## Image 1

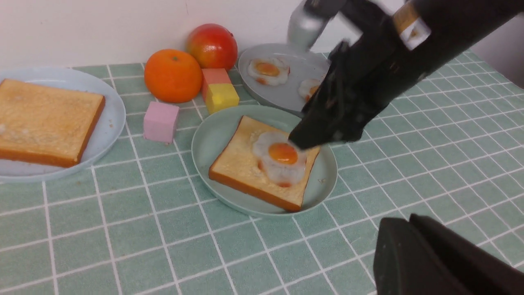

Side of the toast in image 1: left.
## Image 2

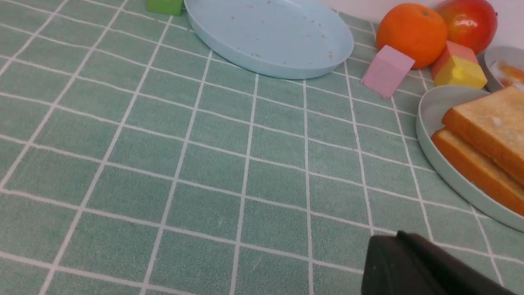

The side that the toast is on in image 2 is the right.
